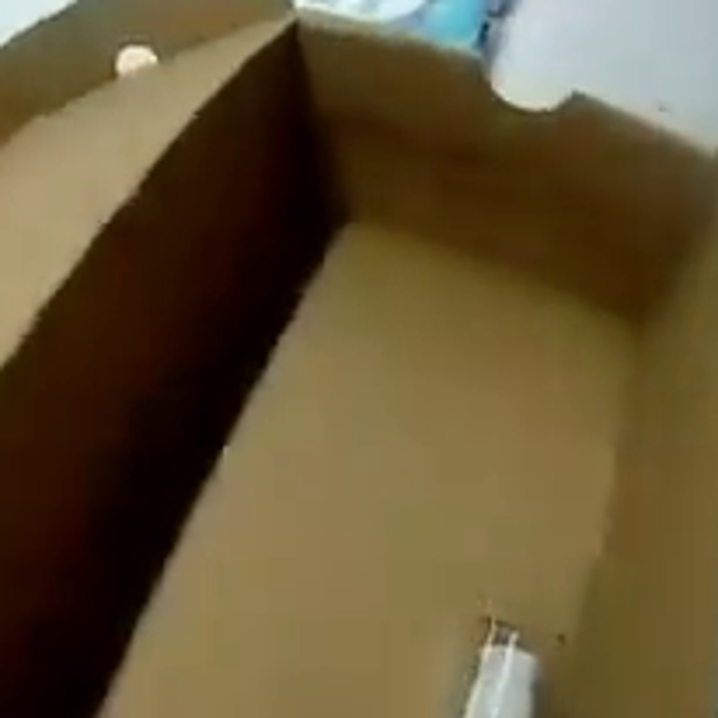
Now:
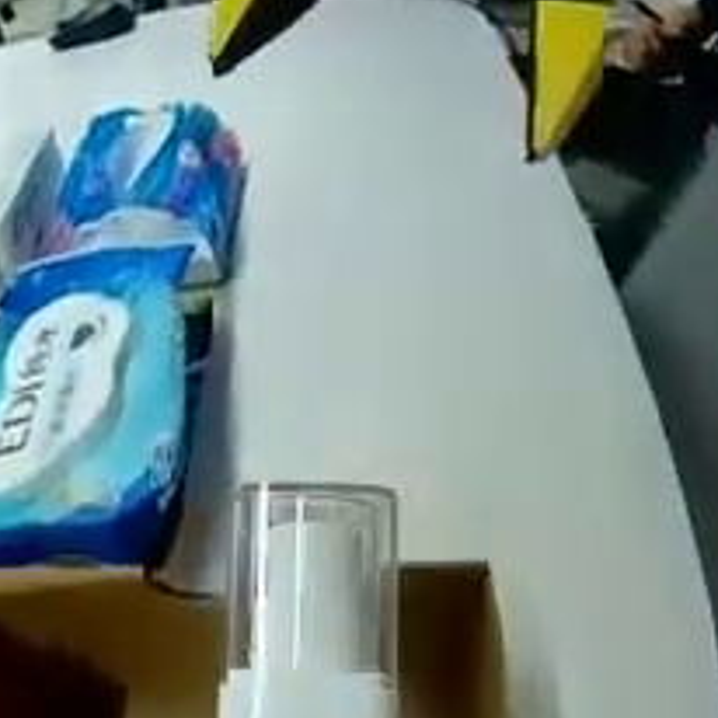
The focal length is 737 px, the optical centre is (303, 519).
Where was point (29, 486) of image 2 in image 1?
hidden
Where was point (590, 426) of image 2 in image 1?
out of view
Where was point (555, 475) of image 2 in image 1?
out of view
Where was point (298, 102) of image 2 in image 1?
out of view
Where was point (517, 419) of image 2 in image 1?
out of view
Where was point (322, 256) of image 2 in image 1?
[585, 37]
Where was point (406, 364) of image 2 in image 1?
hidden
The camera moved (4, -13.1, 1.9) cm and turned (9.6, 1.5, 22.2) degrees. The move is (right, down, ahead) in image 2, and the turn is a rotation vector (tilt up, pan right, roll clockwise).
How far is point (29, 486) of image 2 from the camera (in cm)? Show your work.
In image 1: hidden, so can't triangulate
Depth ≈ 27.0 cm
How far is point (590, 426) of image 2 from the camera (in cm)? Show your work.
In image 1: out of view, so can't triangulate
Depth ≈ 31.4 cm
